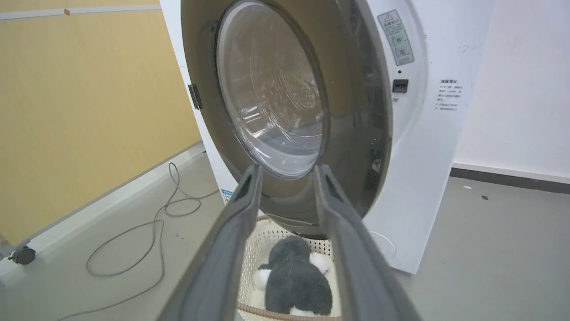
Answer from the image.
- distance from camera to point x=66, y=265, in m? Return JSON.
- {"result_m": 0.699}
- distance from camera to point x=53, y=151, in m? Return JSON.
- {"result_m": 0.751}
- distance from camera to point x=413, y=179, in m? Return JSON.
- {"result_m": 0.405}
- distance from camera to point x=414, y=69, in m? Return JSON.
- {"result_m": 0.332}
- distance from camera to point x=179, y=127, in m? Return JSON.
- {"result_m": 1.160}
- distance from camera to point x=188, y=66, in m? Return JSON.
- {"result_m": 0.488}
